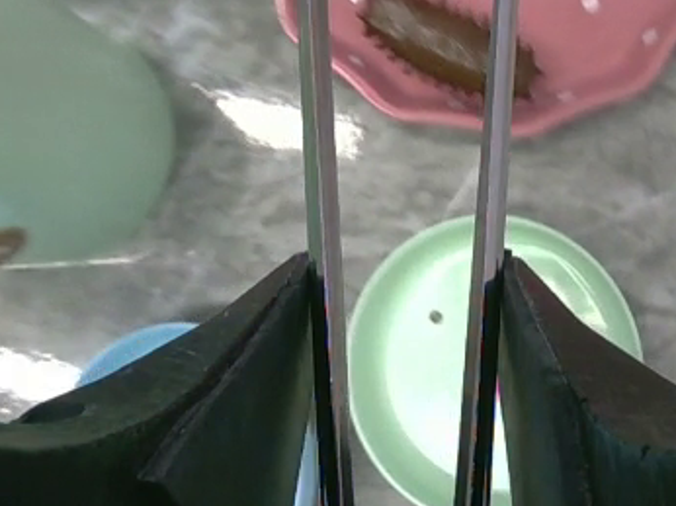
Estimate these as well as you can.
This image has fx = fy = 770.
Report the depth value at the point at (63, 350).
(A) 34.2 cm (B) 58.9 cm
Answer: (A) 34.2 cm
Is the point at (208, 133) at less than 20 cm from the camera?
(A) No (B) Yes
Answer: (A) No
What is the Euclidean distance between the point at (157, 463) and the point at (542, 36)?
(A) 46.2 cm (B) 77.2 cm (C) 27.6 cm (D) 16.5 cm
Answer: (C) 27.6 cm
distance from camera to the point at (473, 90)?
(A) 29.3 cm (B) 14.5 cm (C) 119.2 cm (D) 59.1 cm
Answer: (A) 29.3 cm
How far back from the lens is the point at (643, 295)?
(A) 44.7 cm (B) 65.0 cm (C) 30.8 cm (D) 21.2 cm
Answer: (C) 30.8 cm
